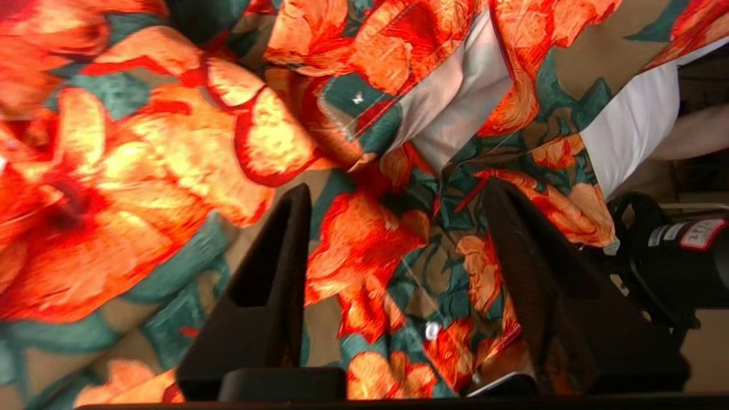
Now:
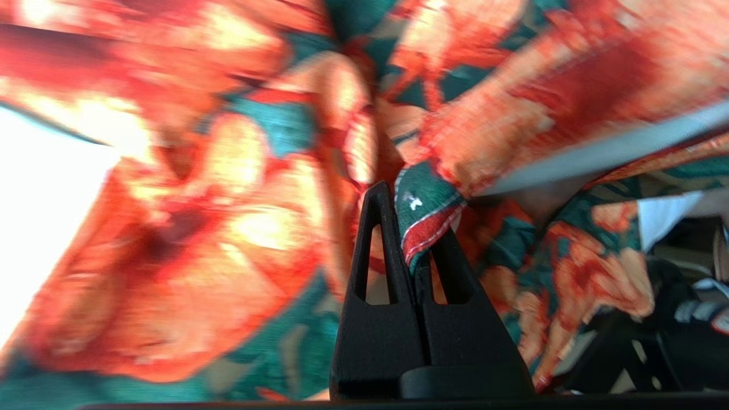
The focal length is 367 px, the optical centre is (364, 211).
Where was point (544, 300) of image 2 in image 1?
[483, 241]
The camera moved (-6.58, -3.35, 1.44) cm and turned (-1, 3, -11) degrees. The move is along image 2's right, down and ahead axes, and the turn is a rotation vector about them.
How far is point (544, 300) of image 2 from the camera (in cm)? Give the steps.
In image 1: (483, 241)
Lens distortion: small
With the camera's turn undone = (483, 241) rotated by (1, -3, 11) degrees = (455, 254)
Shift in x = 455 - 544 = -89 px
Pixels from centre = 455 - 364 = 91 px
Depth = (focal length · move right - pixels from centre · move ahead) / shift = (367 · (-6.58) - 91 · 1.44) / (-89) = (-2414.86 - 131.04) / (-89) = -2545.9 / (-89) = 28.6 cm
